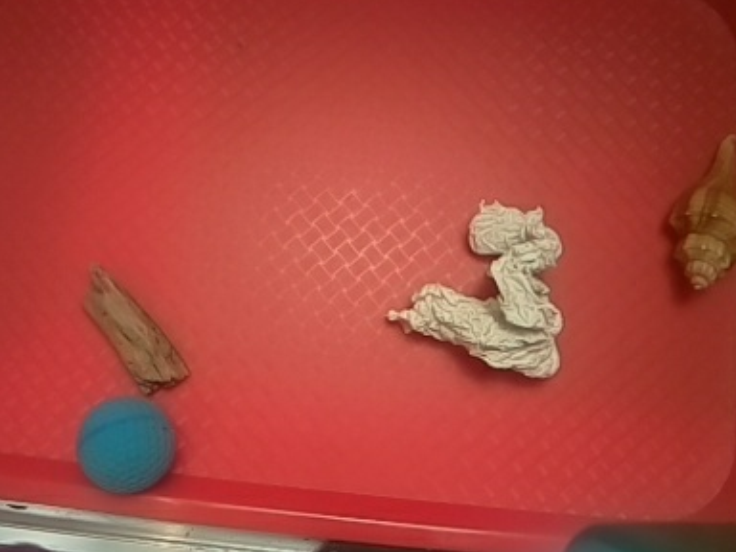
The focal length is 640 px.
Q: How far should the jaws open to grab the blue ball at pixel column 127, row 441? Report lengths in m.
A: 0.039 metres.
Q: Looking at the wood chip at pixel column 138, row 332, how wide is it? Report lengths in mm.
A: 22 millimetres.
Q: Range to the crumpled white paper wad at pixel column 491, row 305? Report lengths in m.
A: 0.275 metres.
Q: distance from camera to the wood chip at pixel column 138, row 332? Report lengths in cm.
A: 27.8 centimetres.
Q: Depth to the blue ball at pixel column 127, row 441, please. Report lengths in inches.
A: 10.0 inches.
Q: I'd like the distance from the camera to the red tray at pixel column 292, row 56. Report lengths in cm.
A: 30.3 centimetres.
